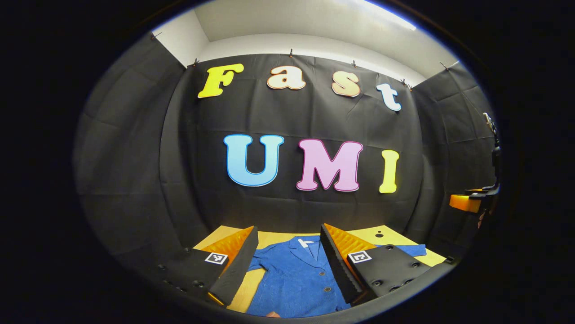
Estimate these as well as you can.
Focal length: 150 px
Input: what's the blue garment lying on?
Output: It's lying on the yellowish tabletop.
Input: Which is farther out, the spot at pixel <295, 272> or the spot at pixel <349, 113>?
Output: spot at pixel <349, 113>
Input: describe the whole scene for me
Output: A fisheye view shows two black gripper fingers with orange inner faces and square markers, reaching over a tabletop with a blue collared garment spread on it. Behind it, black cloth covers the walls, with big colorful letters reading "Fast UMI". A bit of pale wall and ceiling with a bright light shows at the top.
